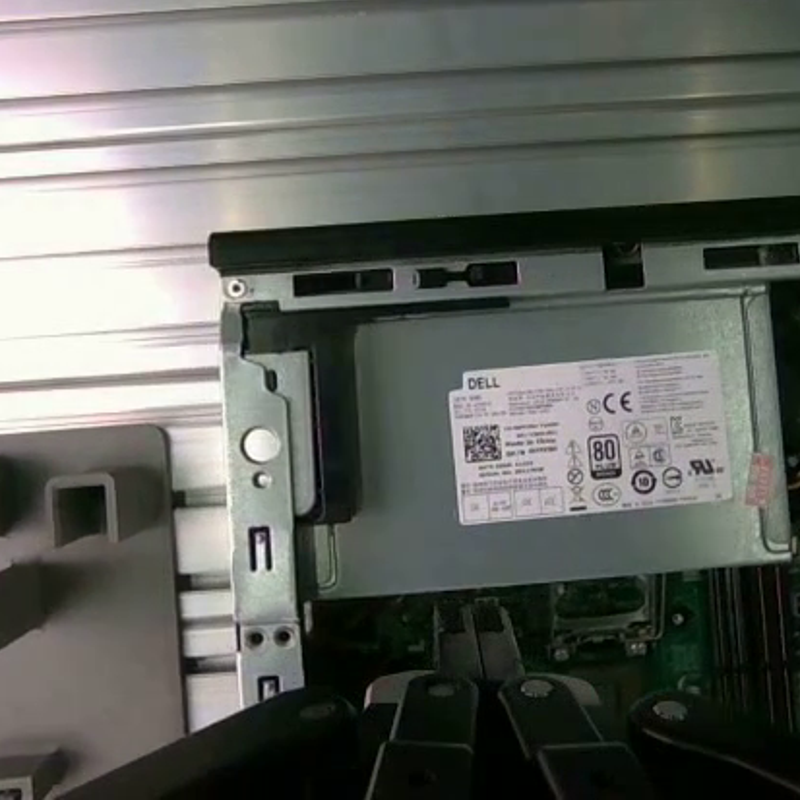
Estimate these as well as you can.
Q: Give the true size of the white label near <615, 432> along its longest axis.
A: 0.077m
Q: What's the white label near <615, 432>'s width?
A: 0.042m
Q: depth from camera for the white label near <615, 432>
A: 0.215m
